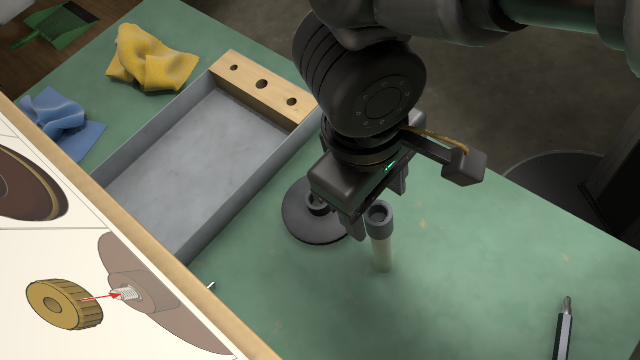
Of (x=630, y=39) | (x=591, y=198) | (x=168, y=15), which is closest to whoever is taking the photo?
(x=630, y=39)

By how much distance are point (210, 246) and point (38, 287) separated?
469 mm

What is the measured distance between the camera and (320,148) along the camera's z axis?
0.756 metres

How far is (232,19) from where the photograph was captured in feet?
7.208

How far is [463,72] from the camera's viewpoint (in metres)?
1.810

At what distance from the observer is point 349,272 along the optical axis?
0.642 meters

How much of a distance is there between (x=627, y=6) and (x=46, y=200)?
13.07 inches

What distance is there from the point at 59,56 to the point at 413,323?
186.5cm

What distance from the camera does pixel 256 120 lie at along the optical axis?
803 millimetres

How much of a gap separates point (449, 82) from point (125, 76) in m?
1.270

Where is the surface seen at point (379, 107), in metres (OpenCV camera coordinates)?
(0.038, -0.047, 0.299)

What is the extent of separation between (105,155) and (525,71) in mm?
1540

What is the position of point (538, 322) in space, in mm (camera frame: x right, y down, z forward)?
(269, 175, 571)

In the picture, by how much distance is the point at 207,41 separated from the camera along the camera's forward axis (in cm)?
93.4

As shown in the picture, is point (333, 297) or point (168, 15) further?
point (168, 15)

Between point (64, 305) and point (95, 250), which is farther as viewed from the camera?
point (95, 250)

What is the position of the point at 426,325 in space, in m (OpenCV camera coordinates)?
(0.136, 0.185, 0.590)

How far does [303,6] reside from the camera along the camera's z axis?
7.091ft

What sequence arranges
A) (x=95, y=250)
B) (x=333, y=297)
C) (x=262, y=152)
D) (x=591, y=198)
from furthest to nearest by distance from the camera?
(x=591, y=198), (x=262, y=152), (x=333, y=297), (x=95, y=250)

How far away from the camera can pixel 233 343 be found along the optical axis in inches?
10.92

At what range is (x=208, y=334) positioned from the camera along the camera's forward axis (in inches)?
10.54

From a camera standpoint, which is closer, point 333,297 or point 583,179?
point 333,297

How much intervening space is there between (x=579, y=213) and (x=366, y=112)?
1.104 m
